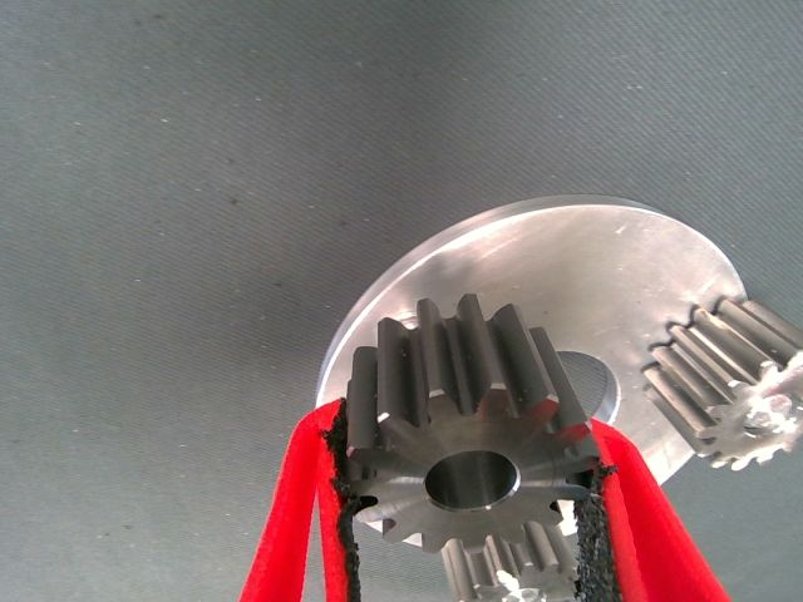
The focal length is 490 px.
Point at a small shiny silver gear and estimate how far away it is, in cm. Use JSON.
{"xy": [725, 379], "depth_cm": 11.6}
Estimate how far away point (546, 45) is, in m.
0.102
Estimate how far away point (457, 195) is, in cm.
11.5
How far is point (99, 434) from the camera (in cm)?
13.3
